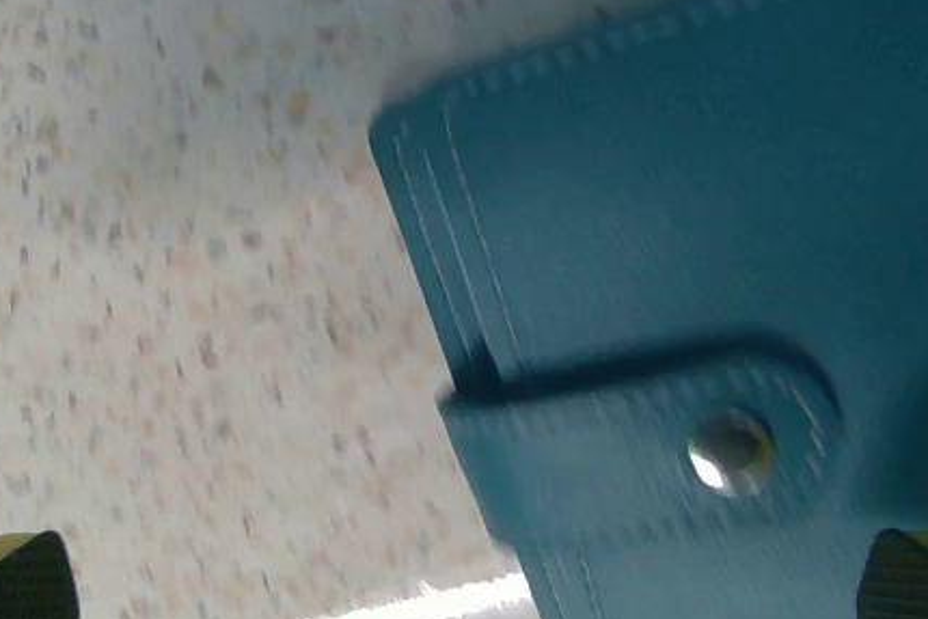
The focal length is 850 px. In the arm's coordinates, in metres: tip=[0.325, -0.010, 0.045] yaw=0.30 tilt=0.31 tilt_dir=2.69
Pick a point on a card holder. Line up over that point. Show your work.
Card holder: at (775, 361)
Going straight down, the gripper lands at: (500, 482)
Error right in the picture ≈ 0.033 m
Error up in the picture ≈ 0.020 m
Picture right, in the arm's axes = (cos(yaw), sin(yaw)) = (cos(0.30), sin(0.30)) = (0.955, 0.296)
Picture up, in the arm's axes = (-sin(yaw), cos(yaw)) = (-0.296, 0.955)
Move = error right × picture right + error up × picture up = 0.033 × (0.955, 0.296) + 0.020 × (-0.296, 0.955) = (0.026, 0.029) m
Target = tip + move = (0.325, -0.010) + (0.026, 0.029) = (0.351, 0.019) m
Length of the move = √(0.026² + 0.029²) = 0.039 m
Lined up before moving (within 0.02 m)? 0.039 ≥ 0.02, so no
